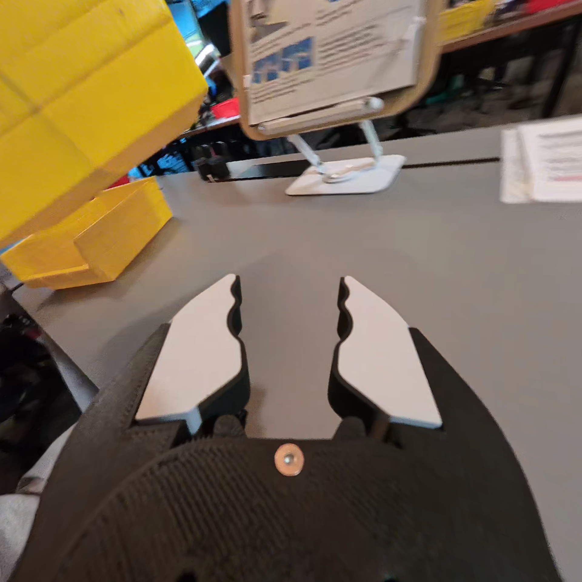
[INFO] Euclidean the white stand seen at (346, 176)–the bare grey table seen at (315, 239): 21 centimetres
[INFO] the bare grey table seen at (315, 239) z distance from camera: 40 centimetres
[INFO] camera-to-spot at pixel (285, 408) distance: 22 centimetres
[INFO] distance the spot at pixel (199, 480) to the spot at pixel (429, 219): 39 centimetres
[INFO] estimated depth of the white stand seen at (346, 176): 51 centimetres
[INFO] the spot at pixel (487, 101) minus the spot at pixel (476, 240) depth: 237 centimetres
